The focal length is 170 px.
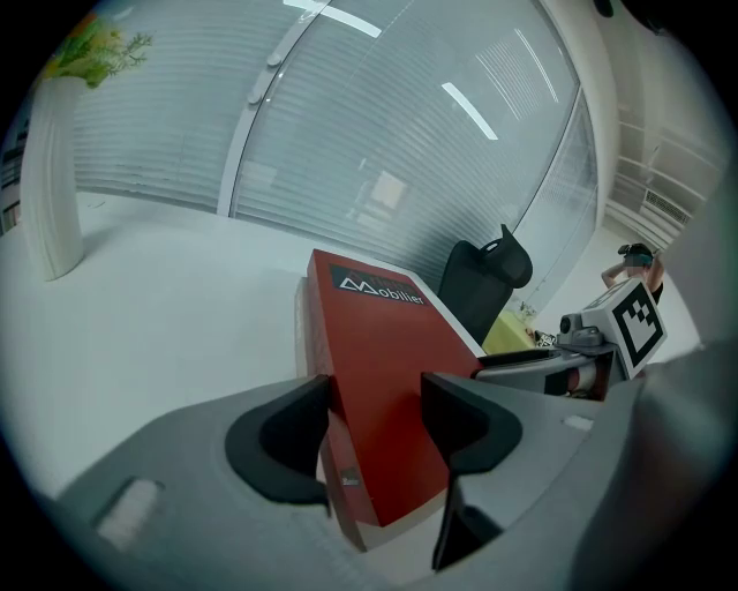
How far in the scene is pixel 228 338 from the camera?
0.156m

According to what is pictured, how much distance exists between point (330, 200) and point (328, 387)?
0.461 m

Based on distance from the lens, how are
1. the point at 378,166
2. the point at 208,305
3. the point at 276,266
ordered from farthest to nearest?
the point at 378,166 > the point at 276,266 > the point at 208,305

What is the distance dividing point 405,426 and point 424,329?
0.268 ft

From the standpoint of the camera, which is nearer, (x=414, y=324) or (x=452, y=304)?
(x=414, y=324)

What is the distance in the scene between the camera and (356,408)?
7.9 centimetres

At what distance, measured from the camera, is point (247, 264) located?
10.08 inches

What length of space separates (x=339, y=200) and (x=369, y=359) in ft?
1.479

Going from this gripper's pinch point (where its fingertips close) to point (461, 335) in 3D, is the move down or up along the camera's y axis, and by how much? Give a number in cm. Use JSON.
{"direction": "down", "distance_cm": 5.5}

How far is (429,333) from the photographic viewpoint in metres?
0.144

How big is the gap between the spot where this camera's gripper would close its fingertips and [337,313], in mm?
51

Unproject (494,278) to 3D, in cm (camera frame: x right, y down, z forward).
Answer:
(50.6, -5.7, 62.2)

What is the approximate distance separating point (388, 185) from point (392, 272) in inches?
14.45

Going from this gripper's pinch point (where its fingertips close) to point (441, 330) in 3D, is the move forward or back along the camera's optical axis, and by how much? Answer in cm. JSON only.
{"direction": "forward", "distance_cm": 4.4}

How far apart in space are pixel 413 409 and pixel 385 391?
0.066 feet

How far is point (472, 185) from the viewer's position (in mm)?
514

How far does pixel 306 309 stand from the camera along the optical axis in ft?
0.608

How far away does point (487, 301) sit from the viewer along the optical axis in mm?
656

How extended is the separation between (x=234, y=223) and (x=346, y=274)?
1.221ft

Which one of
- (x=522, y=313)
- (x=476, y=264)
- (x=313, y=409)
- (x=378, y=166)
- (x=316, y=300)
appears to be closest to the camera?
(x=313, y=409)

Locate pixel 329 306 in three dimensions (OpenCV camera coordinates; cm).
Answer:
(-2.9, 1.0, 12.1)

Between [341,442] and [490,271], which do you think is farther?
[490,271]

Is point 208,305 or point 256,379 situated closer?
point 256,379

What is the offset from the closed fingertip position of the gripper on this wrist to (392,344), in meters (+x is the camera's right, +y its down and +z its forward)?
(0.008, -0.017, 0.009)

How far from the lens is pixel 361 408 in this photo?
0.263ft

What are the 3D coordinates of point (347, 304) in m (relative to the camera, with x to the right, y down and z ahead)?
(-0.017, 0.009, 0.129)

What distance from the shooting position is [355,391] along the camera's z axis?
0.283ft
